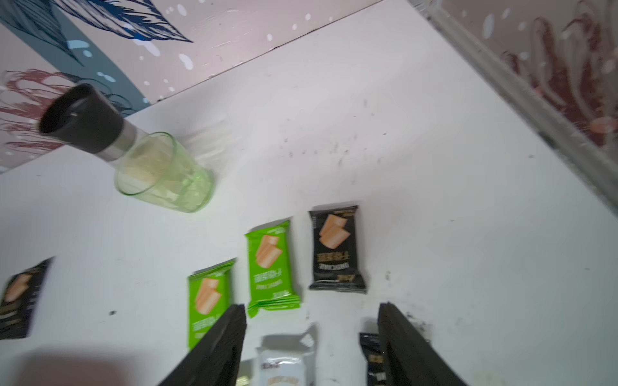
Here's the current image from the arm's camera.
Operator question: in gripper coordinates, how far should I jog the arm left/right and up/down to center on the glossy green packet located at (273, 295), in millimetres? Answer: 34 mm left and 87 mm down
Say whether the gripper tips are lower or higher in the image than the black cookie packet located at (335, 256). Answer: lower
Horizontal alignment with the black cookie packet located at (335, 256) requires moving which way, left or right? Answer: right
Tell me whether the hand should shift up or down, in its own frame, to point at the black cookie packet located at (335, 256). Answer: down
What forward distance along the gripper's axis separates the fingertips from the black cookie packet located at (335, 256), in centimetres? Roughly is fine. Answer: ~10 cm
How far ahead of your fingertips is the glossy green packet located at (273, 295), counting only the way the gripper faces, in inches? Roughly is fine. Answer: ~3 in
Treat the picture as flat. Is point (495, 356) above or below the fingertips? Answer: below
